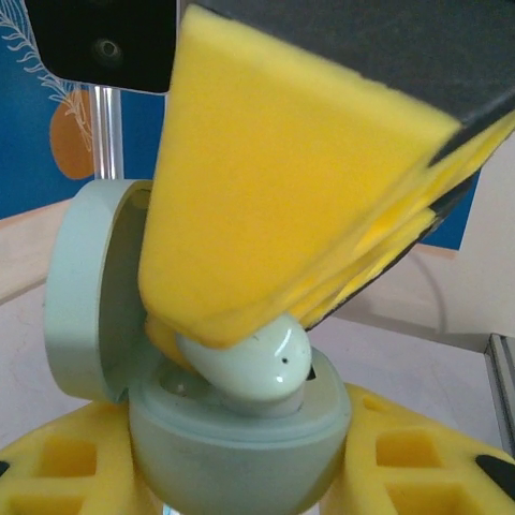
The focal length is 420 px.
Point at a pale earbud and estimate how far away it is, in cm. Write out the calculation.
Location: (251, 364)
Endpoints: (208, 379), (311, 360)
Span in pixels = √((311 - 208)² + (379 - 360)²) = 105 px
Physical span ≈ 1.5 cm
Depth = focal length · physical span / span in pixels = 420 · 1.5 / 105 = 6.0 cm
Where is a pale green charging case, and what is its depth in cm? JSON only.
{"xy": [238, 456], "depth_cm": 5.7}
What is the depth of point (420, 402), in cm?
50.7
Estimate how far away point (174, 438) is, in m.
0.06
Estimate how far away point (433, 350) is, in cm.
61.4
